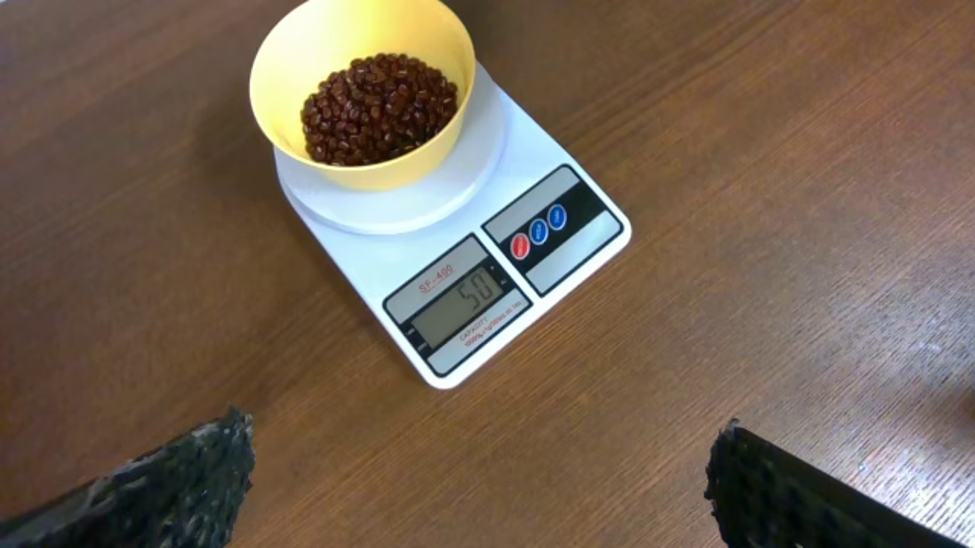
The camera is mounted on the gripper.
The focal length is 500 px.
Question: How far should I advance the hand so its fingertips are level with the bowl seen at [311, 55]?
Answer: roughly 24.7 cm

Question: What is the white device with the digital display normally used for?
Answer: It is normally used for weighing food or other small items.

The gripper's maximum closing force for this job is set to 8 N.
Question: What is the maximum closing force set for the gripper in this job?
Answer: 8 N

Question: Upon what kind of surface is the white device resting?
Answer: A brown wooden tabletop

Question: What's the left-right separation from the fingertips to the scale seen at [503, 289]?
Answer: right: 0.9 cm

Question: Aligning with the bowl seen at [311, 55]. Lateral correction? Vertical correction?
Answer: left: 10.5 cm and up: 6.1 cm

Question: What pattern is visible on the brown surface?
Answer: Wood grain

